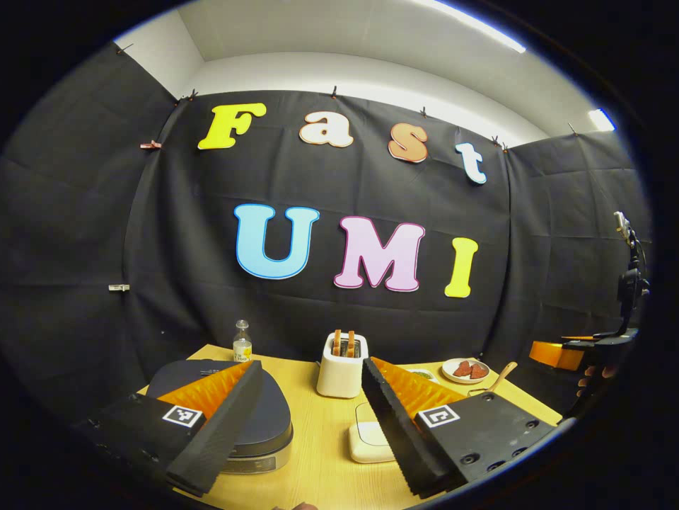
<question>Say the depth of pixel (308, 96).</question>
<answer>roughly 86.7 cm</answer>
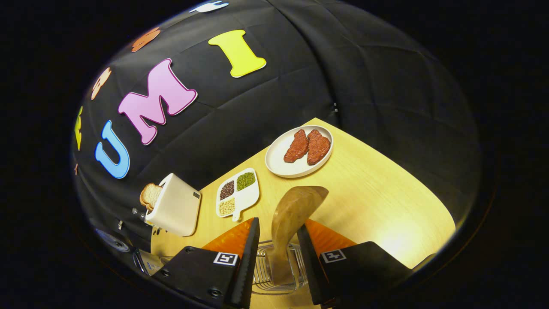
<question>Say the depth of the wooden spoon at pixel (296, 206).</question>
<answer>roughly 8.9 cm</answer>
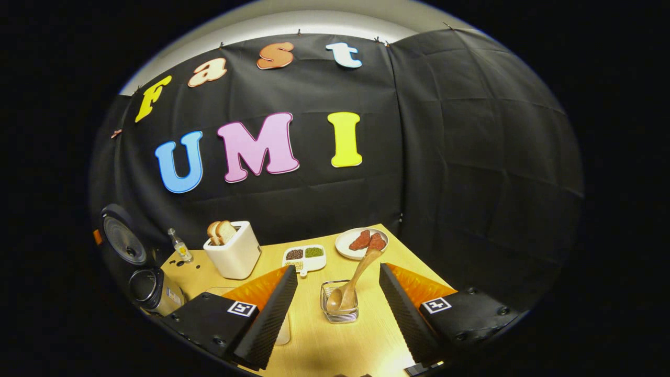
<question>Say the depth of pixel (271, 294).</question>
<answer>roughly 8.7 cm</answer>
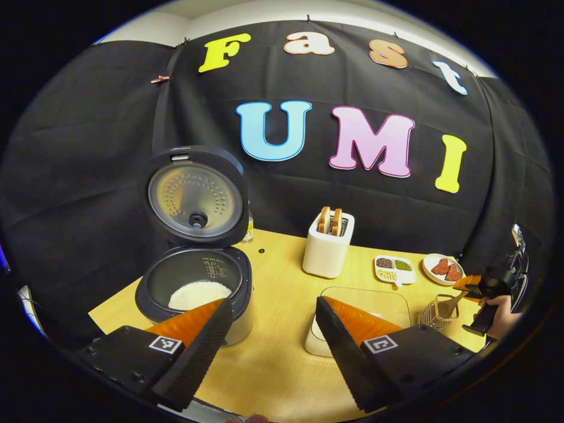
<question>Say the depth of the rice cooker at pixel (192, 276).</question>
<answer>roughly 42.0 cm</answer>
